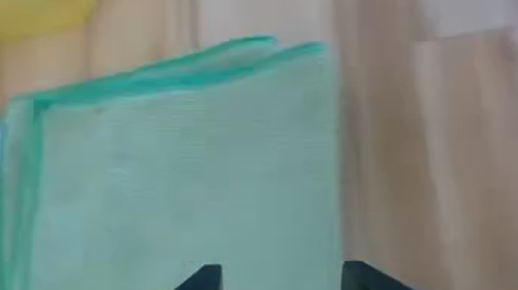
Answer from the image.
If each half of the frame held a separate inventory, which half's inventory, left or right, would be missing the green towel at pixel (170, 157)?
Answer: right
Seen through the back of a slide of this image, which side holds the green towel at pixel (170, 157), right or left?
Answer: right
